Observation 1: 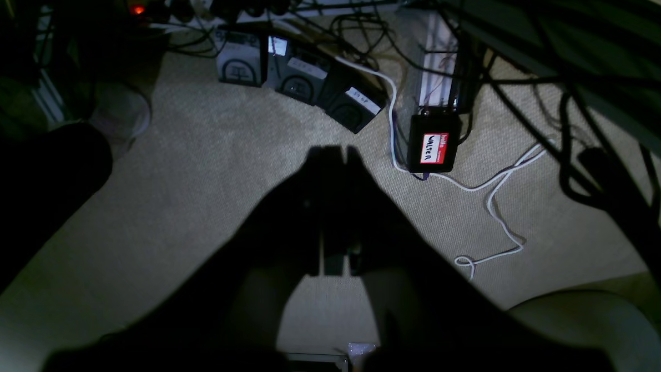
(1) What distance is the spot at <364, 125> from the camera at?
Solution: 570 mm
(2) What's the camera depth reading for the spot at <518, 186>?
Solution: 665 mm
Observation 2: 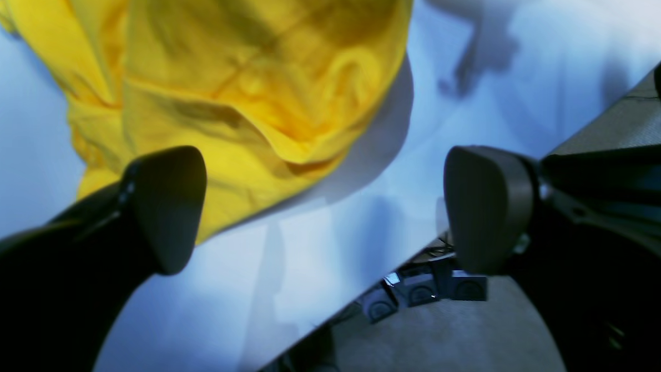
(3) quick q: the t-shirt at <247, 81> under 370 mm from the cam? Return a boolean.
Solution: true
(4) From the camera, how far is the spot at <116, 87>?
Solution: 196 mm
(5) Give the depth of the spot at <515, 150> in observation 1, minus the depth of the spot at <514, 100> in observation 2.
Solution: 474 mm
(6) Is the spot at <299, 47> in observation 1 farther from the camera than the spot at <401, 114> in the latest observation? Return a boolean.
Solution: true
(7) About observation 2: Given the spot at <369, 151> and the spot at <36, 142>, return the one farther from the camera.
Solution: the spot at <36, 142>
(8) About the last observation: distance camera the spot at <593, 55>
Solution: 134 mm
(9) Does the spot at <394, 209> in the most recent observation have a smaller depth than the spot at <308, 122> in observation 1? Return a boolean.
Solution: true
